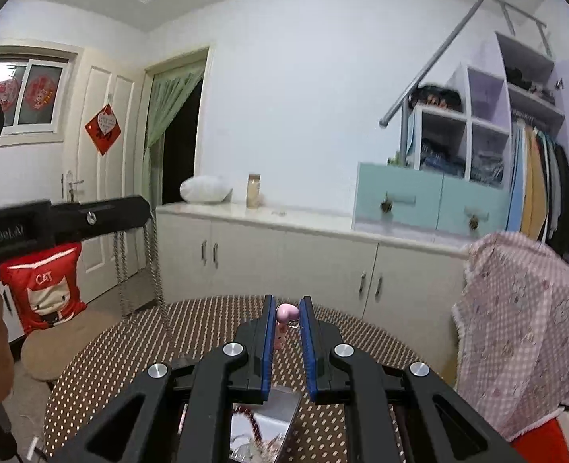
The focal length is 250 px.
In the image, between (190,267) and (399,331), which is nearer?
(399,331)

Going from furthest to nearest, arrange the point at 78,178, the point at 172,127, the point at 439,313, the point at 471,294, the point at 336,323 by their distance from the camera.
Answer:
1. the point at 172,127
2. the point at 78,178
3. the point at 439,313
4. the point at 471,294
5. the point at 336,323

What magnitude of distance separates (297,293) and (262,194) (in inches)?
28.13

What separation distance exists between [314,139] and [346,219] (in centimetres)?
51.0

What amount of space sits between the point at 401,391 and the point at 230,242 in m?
1.085

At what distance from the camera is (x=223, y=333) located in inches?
15.02

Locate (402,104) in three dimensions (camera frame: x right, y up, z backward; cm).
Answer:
(51.3, 56.0, -88.6)

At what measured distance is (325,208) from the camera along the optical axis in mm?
1402

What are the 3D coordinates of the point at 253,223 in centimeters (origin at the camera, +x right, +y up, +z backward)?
(-13.3, 3.5, -105.4)

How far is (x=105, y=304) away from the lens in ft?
4.761

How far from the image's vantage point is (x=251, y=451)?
0.169 metres

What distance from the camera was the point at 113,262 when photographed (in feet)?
5.725

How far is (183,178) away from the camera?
217.4cm

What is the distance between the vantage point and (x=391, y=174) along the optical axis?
0.917 meters

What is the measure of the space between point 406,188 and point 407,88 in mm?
461

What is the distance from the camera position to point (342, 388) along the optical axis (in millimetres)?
63

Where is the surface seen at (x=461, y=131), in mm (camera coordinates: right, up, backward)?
(801, 468, -839)

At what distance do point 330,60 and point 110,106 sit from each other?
1680 millimetres

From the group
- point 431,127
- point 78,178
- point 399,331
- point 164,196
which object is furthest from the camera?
point 164,196

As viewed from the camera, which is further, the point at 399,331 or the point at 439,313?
the point at 399,331

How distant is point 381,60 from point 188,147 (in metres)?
1.740

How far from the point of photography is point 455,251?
0.795 meters
